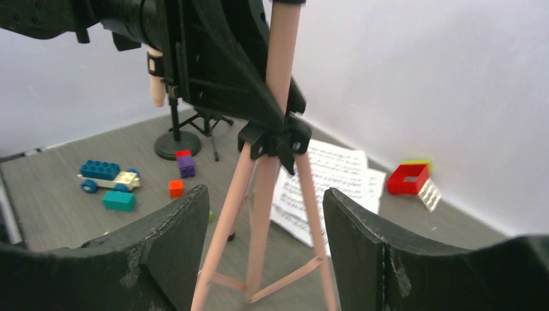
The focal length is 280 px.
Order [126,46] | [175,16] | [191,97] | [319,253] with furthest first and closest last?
[319,253] > [126,46] > [191,97] > [175,16]

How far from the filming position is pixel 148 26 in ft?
0.715

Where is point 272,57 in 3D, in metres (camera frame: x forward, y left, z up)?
(0.191, -0.001, 0.069)

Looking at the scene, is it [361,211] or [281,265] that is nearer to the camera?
[361,211]

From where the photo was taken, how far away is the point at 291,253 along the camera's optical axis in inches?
19.25

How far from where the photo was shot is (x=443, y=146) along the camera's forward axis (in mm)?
627

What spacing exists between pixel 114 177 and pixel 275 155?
0.455m

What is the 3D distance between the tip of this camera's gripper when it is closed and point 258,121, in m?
0.078

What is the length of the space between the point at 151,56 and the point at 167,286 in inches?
23.34

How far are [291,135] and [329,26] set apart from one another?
24.43 inches

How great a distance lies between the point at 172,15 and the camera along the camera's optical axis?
0.192m

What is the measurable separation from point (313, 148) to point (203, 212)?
630 mm

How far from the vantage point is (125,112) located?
31.78 inches

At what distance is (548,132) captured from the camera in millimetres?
492

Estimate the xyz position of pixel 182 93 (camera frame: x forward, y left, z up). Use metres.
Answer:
(0.220, 0.069, 0.051)

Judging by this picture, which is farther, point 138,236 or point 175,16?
point 175,16

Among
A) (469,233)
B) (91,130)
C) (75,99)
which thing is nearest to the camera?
(469,233)

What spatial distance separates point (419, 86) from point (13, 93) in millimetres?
903

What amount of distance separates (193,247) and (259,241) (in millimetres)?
193

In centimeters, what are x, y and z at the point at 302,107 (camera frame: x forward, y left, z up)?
(22.5, -2.5, 4.1)

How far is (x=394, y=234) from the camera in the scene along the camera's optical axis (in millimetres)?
83

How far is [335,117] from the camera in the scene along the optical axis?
817 mm

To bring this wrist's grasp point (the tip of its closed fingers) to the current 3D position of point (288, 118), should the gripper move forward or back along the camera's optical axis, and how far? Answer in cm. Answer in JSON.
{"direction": "forward", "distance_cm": 7.9}

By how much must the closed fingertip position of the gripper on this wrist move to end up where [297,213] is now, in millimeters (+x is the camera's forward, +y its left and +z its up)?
(403, -55, -89)

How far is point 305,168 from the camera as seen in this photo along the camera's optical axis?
0.249 m

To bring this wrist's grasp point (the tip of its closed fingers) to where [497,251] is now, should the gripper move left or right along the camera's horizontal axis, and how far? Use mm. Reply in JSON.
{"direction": "right", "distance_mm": 35}
